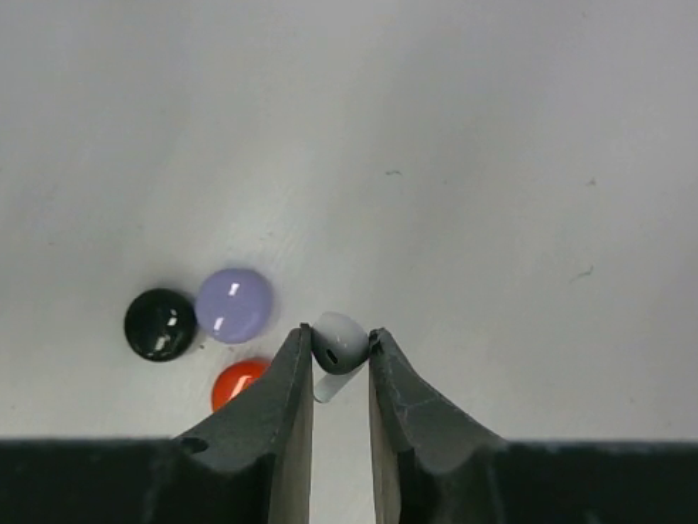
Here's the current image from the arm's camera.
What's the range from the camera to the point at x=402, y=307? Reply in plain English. Roughly 35.9 cm.
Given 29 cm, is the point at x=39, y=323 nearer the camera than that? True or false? False.
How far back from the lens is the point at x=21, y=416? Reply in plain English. Somewhere near 38.7 cm.
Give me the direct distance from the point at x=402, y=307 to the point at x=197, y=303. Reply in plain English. I get 13.2 cm.
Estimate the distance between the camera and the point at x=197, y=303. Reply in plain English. Roughly 35.8 cm.
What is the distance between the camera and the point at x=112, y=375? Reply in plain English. Roughly 38.0 cm.
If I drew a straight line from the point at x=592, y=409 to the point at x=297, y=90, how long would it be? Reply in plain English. Just about 28.1 cm.
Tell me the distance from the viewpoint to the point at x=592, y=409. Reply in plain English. Around 34.2 cm.
